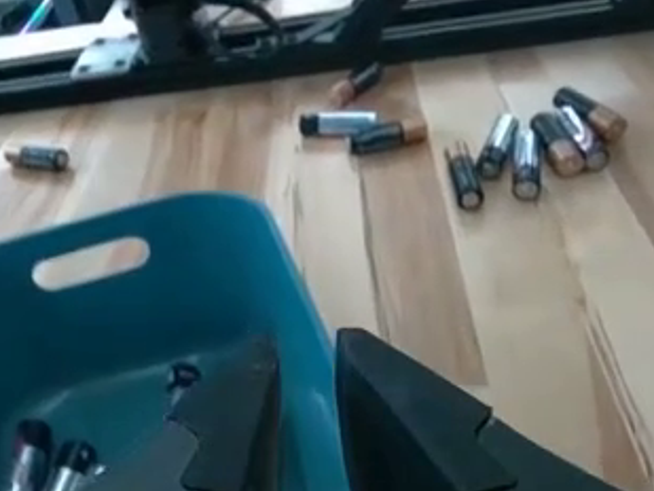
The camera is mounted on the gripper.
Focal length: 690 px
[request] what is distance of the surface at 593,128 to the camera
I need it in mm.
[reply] Estimated at 399 mm.
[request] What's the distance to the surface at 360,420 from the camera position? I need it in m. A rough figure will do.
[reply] I'd estimate 0.09 m.
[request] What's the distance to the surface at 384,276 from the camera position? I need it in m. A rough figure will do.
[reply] That's 0.34 m.
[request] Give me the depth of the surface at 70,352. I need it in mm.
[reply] Roughly 279 mm from the viewpoint.
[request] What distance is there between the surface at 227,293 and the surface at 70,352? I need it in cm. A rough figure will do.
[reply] Just about 7 cm.
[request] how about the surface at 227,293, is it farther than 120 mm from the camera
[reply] Yes.
